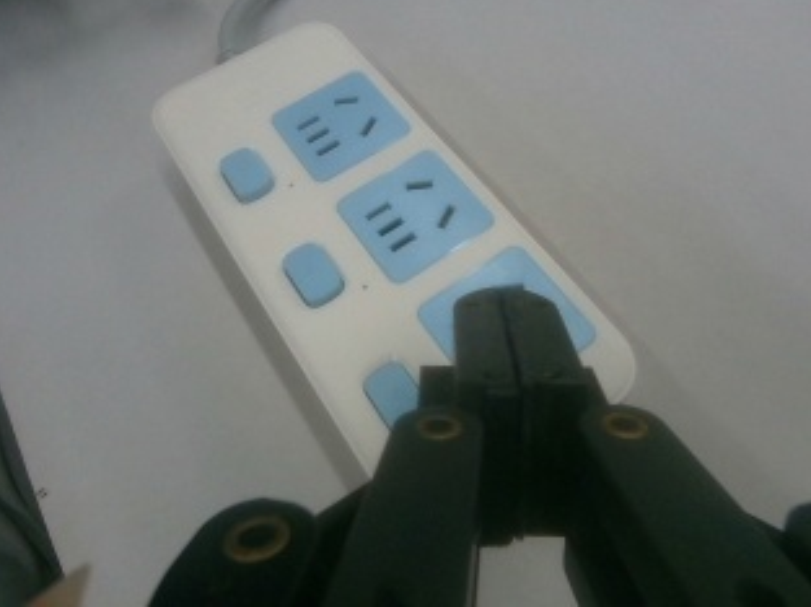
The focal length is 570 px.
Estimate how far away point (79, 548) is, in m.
0.151
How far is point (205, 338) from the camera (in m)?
0.175
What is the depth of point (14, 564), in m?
0.204
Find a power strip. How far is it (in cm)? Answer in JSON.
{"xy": [364, 226], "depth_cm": 15.6}
